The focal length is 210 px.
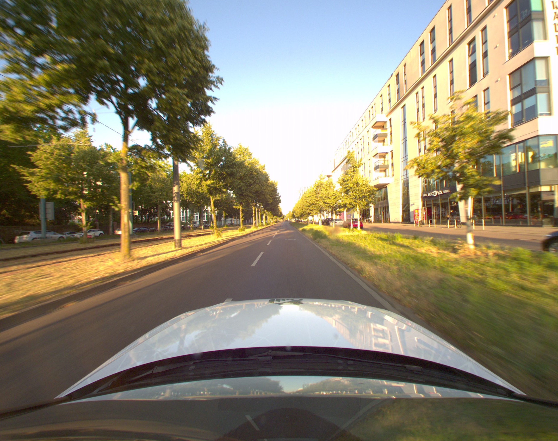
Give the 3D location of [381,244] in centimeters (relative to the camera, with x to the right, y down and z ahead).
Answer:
(458, 116, 967)

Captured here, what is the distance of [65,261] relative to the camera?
8426 mm

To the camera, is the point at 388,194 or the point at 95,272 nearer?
the point at 95,272

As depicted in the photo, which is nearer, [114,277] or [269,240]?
[114,277]

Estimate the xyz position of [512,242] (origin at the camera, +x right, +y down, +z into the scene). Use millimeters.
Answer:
(11401, 1119, 10365)

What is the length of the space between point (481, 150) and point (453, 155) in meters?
0.83

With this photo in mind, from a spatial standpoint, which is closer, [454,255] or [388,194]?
[454,255]

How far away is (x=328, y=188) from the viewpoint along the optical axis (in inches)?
1071

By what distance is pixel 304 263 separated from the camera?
7281mm

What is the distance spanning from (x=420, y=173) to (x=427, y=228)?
18.1 metres

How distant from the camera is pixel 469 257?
654 centimetres

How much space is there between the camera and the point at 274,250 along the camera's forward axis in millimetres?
10574

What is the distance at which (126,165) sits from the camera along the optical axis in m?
7.41

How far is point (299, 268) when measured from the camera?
6535mm

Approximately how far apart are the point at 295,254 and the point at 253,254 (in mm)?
1909

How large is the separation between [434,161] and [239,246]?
10327mm

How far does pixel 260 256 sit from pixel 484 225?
23.7 m

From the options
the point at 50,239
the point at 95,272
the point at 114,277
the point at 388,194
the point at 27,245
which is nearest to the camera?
the point at 114,277

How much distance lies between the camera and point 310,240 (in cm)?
1536

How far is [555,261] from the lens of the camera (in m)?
5.11

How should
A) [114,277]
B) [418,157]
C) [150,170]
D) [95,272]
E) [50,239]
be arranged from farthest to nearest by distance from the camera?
[50,239] → [150,170] → [418,157] → [95,272] → [114,277]

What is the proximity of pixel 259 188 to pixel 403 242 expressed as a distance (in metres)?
19.3

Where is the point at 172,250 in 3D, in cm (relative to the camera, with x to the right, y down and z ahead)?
(-550, 152, 1037)
